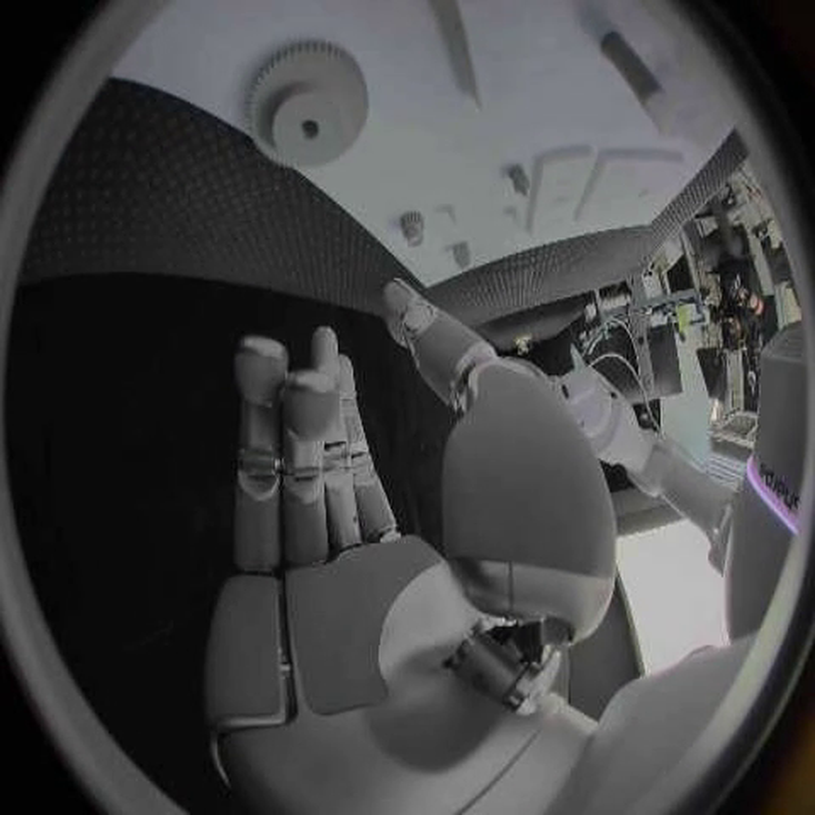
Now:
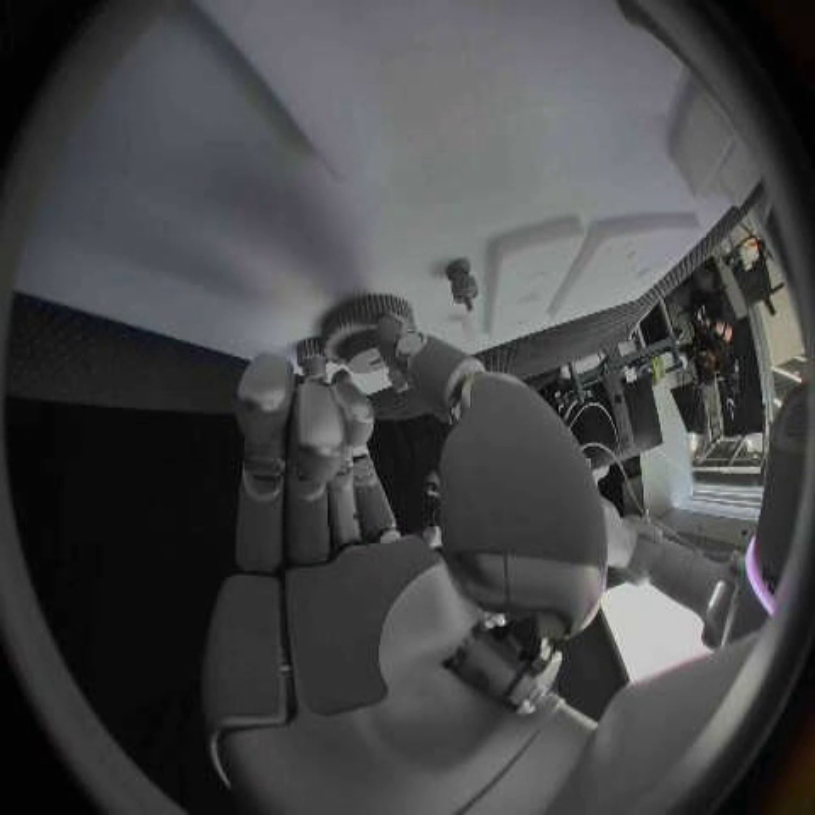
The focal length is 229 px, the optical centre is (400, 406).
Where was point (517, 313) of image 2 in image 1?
[551, 213]
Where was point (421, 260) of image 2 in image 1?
[496, 163]
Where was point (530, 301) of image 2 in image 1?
[560, 204]
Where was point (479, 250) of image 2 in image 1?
[529, 161]
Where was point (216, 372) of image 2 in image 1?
[328, 238]
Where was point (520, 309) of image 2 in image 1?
[553, 211]
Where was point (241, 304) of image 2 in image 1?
[383, 173]
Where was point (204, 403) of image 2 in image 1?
[298, 278]
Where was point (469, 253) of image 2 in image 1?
[523, 163]
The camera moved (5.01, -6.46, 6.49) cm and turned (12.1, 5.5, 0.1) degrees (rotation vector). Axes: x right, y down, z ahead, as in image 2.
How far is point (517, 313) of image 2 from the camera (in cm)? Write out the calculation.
Same point in image 1: (551, 213)
Lens distortion: too large to triangulate
Depth by eye ≈ 16.6 cm
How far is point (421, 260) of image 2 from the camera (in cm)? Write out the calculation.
Same point in image 1: (496, 163)
Lens distortion: too large to triangulate
Depth by eye ≈ 10.2 cm
